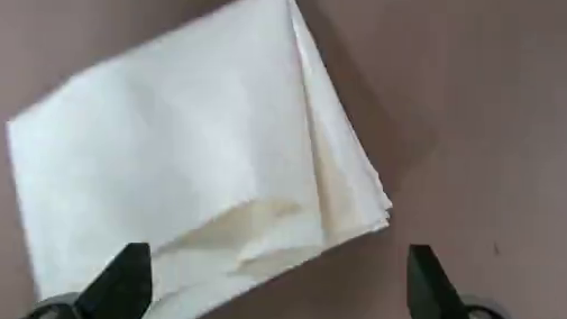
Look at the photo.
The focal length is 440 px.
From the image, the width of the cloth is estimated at 25.3 centimeters.
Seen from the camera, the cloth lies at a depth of 29.6 centimeters.
